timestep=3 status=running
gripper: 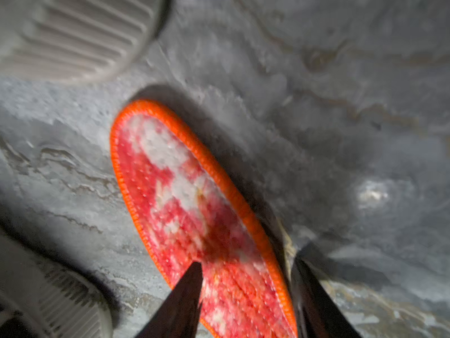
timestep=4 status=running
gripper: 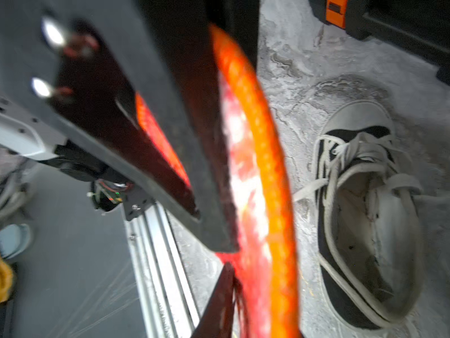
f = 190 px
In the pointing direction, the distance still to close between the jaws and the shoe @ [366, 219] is 10.8 cm.
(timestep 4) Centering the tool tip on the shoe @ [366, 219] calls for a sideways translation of 13.5 cm to the right.
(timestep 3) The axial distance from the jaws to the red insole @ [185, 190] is 1.2 cm.
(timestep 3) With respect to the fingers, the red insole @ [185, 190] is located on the left.
